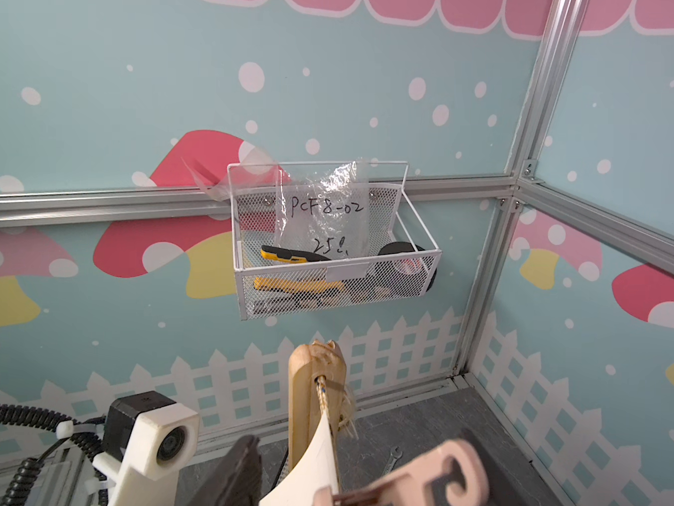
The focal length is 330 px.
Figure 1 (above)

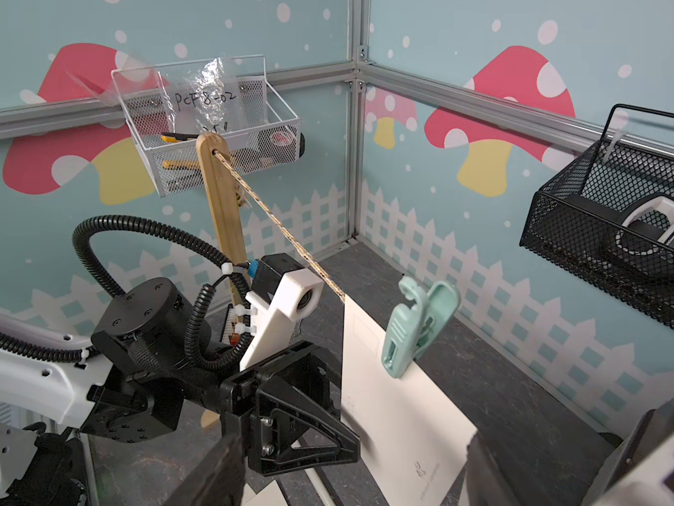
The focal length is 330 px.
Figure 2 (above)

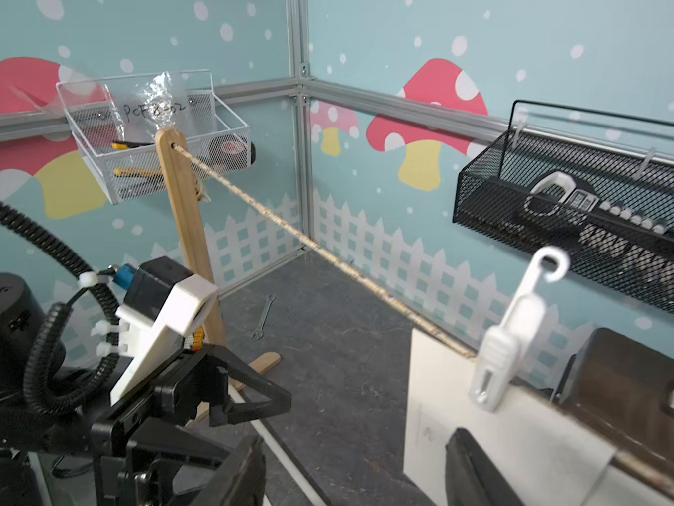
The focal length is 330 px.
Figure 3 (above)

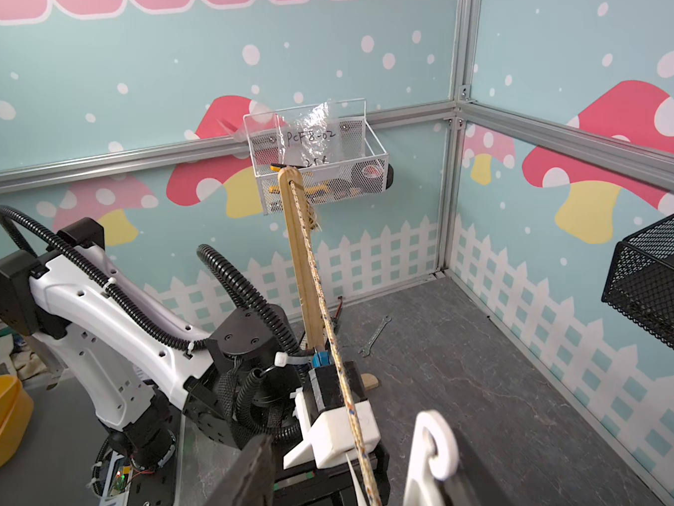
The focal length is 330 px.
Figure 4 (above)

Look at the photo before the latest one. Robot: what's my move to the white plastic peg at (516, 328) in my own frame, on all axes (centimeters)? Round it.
Seen from the gripper's frame, the fingertips reach the white plastic peg at (516, 328) by moving 7 cm right, 0 cm up and 6 cm forward.

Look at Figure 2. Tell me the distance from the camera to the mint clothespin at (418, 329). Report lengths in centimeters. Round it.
From the look of it, the mint clothespin at (418, 329) is 15 cm from the camera.

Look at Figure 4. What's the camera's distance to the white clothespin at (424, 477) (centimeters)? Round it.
The distance between the camera and the white clothespin at (424, 477) comes out to 8 cm.

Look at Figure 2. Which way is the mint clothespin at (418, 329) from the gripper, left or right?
Measured against the claw, the mint clothespin at (418, 329) lies right.

